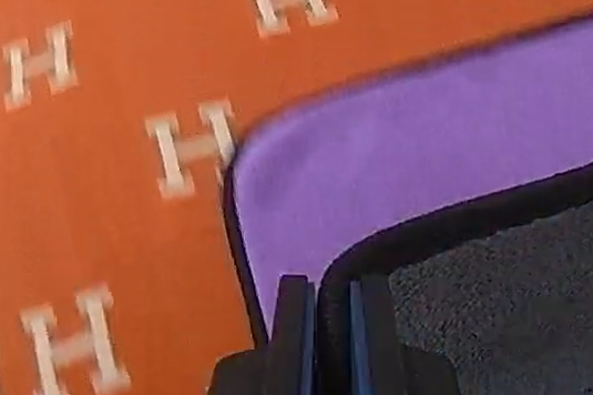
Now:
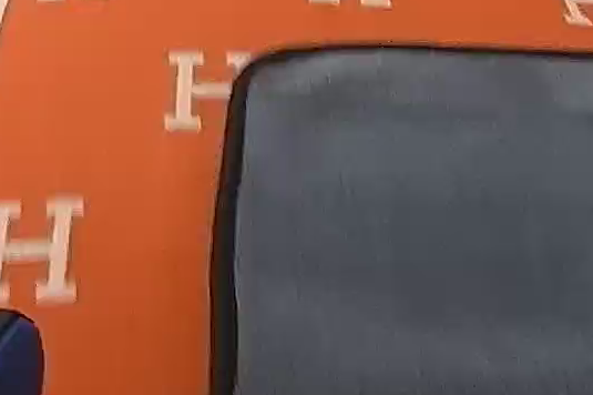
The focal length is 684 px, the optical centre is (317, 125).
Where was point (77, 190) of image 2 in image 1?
[99, 279]
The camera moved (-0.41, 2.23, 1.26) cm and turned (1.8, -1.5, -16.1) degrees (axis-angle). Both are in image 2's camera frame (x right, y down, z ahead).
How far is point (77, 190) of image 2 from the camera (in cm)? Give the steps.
Same point in image 1: (99, 279)
Lens distortion: too large to triangulate
Estimated depth ≈ 28.2 cm
